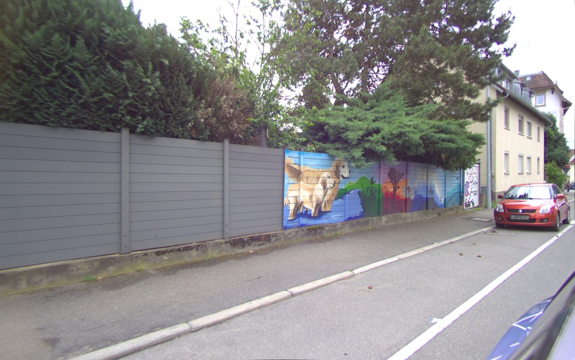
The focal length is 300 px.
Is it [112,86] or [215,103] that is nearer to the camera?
[112,86]

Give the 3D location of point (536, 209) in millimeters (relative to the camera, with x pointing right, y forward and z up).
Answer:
(8016, 9433, -994)

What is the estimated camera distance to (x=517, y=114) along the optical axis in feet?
68.8

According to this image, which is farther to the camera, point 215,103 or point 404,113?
point 404,113

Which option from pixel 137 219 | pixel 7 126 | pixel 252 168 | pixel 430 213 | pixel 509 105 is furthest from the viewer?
pixel 509 105

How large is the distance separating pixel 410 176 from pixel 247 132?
689cm

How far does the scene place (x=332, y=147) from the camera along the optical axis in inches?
320

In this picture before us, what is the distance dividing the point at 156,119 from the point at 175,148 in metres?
0.55

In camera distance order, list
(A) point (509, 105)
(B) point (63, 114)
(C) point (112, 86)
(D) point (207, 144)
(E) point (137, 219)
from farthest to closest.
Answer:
(A) point (509, 105)
(D) point (207, 144)
(E) point (137, 219)
(C) point (112, 86)
(B) point (63, 114)

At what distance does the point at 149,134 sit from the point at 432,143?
782 centimetres

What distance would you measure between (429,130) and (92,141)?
8275mm

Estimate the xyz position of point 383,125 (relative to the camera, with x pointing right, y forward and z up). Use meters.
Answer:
(2.72, 8.11, 1.34)

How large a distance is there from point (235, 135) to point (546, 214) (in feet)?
32.2

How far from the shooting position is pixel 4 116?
3762 mm

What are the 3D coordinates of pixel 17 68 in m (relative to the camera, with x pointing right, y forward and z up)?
(-3.27, 3.65, 1.28)

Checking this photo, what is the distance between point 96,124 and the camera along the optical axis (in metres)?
4.47

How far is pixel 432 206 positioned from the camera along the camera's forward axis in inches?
477

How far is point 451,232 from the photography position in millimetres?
8676

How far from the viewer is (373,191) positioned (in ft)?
30.7

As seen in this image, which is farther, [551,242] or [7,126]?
[551,242]

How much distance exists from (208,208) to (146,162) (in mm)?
1373

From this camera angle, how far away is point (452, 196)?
1344 centimetres

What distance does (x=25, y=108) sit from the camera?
389cm
